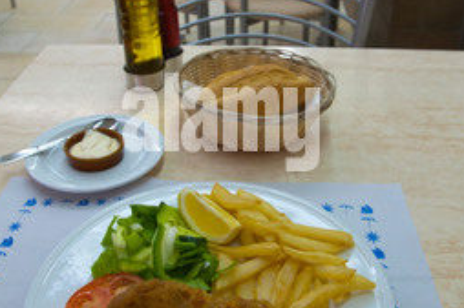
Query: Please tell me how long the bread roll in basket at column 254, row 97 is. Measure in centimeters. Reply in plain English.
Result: Judging from the image, the bread roll in basket at column 254, row 97 is about 16.5 cm long.
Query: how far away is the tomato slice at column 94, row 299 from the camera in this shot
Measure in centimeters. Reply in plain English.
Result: Looking through the camera, the tomato slice at column 94, row 299 is about 56.7 cm away.
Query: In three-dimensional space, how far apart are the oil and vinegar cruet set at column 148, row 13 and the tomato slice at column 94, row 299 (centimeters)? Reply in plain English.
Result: The tomato slice at column 94, row 299 lies at a distance from the oil and vinegar cruet set at column 148, row 13 of about 40.5 cm.
